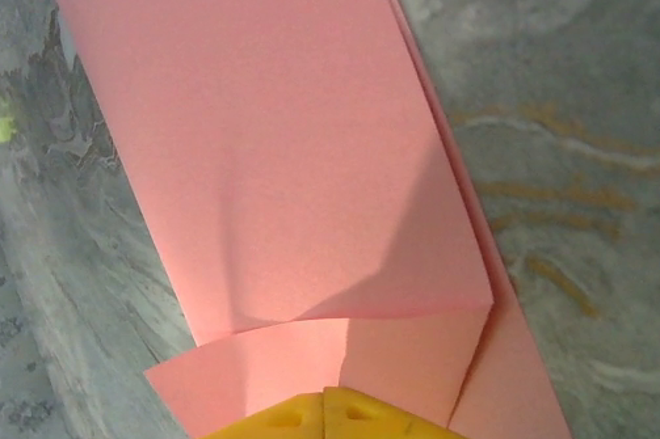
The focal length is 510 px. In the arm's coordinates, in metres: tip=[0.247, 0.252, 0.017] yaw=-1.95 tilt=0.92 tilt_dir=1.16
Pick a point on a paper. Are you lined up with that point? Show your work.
Paper: pixel (248, 53)
Going straight down, the gripper lands at: (340, 408)
Offset right in the picture ≈ -0.021 m
Offset up in the picture ≈ 0.061 m
Picture right, in the arm's axes = (cos(yaw), sin(yaw)) = (cos(-1.95), sin(-1.95)) = (-0.370, -0.929)
Picture up, in the arm's axes = (-sin(yaw), cos(yaw)) = (0.929, -0.370)
Move = offset right × picture right + offset up × picture up = -0.021 × (-0.370, -0.929) + 0.061 × (0.929, -0.370) = (0.064, -0.003) m
New position = tip + move = (0.247, 0.252) + (0.064, -0.003) = (0.311, 0.249) m
Length of the move = √(0.064² + (-0.003)²) = 0.064 m
Lined up (within 0.02 m)? 0.064 ≥ 0.02, so no
